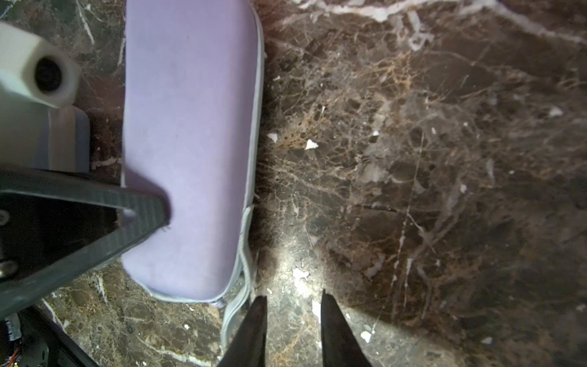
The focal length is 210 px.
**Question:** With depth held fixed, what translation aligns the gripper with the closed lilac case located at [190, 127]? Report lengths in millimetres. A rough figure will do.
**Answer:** left: 57 mm, then up: 65 mm

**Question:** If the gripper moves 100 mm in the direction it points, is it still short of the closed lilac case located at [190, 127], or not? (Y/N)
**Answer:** N

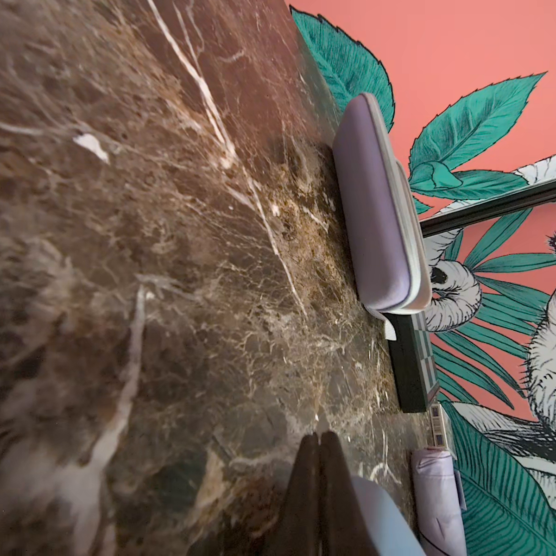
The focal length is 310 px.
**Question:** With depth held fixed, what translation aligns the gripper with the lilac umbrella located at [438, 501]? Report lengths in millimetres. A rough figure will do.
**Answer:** right: 117 mm, then down: 224 mm

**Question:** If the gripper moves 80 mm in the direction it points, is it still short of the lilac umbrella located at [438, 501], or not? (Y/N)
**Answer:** Y

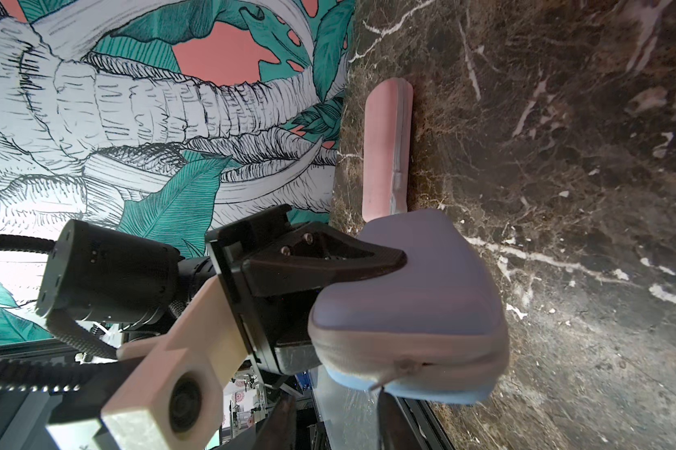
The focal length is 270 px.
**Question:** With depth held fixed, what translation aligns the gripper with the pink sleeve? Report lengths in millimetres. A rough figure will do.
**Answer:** right: 65 mm, then up: 42 mm

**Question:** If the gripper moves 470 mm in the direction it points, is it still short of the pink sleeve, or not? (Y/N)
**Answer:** N

